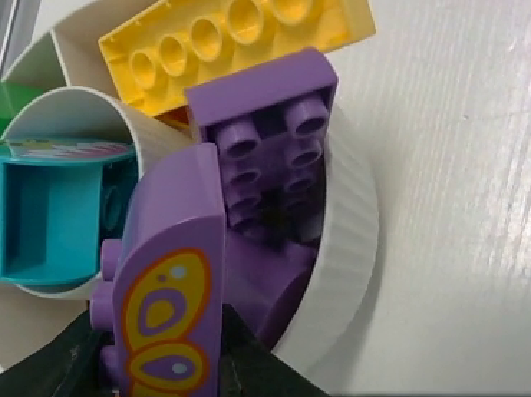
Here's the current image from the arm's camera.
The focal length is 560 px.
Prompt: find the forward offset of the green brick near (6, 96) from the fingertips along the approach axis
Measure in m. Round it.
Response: 0.09 m forward.

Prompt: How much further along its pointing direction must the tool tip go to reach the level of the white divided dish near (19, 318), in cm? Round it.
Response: That'd be 4 cm.

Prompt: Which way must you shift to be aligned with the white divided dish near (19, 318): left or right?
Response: The answer is left.

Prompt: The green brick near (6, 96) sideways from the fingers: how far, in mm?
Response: Just about 60 mm to the left.

